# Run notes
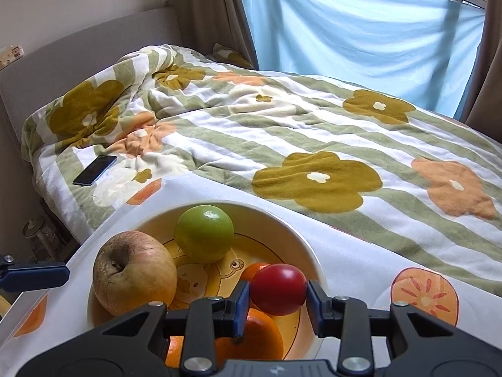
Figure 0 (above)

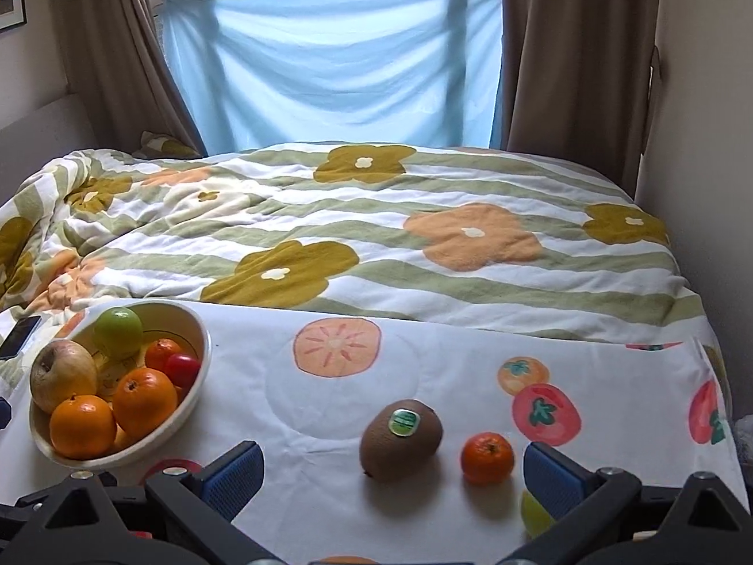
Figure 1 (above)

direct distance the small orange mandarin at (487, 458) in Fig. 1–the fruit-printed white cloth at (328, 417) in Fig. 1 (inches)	5.0
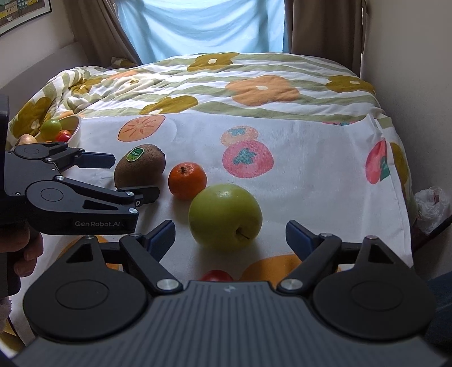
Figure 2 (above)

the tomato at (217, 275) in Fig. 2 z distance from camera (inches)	5.2
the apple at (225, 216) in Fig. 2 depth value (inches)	4.7
